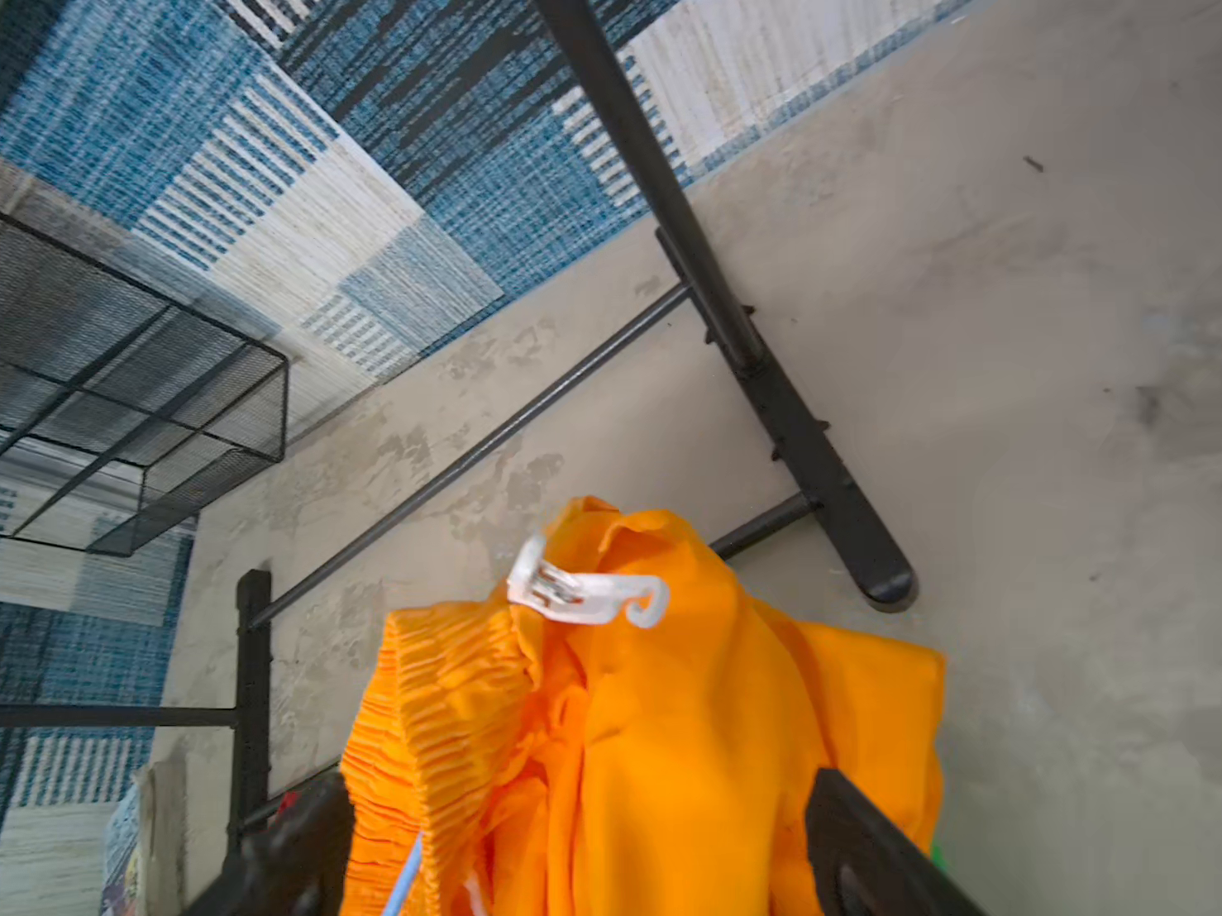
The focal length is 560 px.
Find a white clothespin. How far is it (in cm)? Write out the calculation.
Pixel: (572, 597)
Edge pixels: (513, 565), (661, 618)
Size in the image = √((661 − 513)² + (618 − 565)²) = 157 px
Physical size ≈ 4.8 cm
Depth = focal length × physical size / size in the image = 560 × 4.8 / 157 = 17.1 cm
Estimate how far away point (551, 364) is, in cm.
50.0
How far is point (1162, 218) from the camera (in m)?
0.282
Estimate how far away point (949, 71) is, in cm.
37.1
